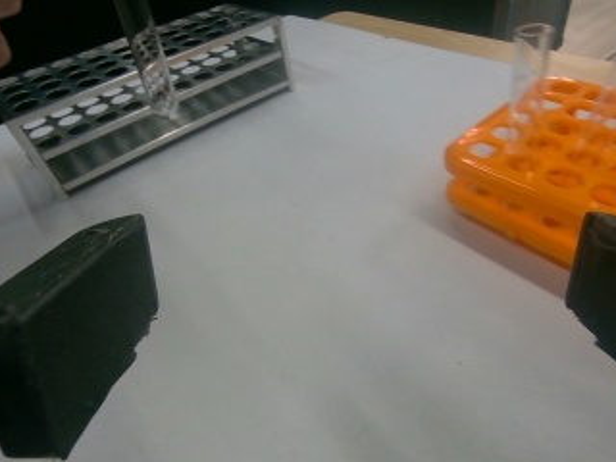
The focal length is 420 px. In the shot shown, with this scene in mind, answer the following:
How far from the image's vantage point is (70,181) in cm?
34.7

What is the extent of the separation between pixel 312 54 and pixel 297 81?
0.252 ft

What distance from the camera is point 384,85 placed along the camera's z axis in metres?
0.421

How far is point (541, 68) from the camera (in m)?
0.185

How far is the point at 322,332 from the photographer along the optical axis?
0.721ft

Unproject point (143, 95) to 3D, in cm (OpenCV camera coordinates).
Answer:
(-14.5, -12.0, 37.7)

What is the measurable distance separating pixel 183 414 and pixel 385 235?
151 millimetres

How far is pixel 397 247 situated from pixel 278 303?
8.0 centimetres

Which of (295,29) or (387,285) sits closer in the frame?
(387,285)

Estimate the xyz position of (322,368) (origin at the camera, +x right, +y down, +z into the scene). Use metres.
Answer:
(0.007, 0.067, 0.204)

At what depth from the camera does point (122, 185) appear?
1.161 ft

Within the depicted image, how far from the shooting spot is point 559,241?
20.8 cm

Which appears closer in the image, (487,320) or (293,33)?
(487,320)

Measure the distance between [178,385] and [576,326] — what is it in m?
0.199

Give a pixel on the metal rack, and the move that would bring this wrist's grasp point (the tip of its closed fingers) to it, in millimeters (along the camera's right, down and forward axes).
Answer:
(114, 118), offset (-173, -99, 240)

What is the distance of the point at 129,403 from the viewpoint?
20.8 cm

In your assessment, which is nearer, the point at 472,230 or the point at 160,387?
the point at 160,387

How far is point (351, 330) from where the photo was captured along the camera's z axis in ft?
0.713
